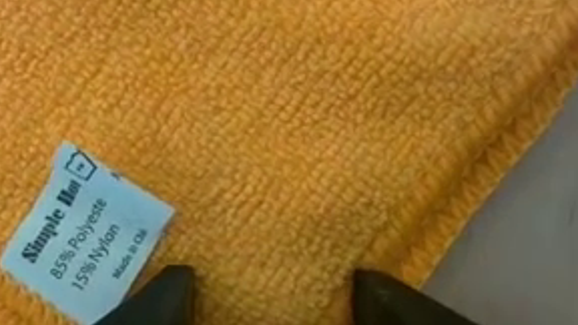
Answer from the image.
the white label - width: 2cm
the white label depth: 10cm
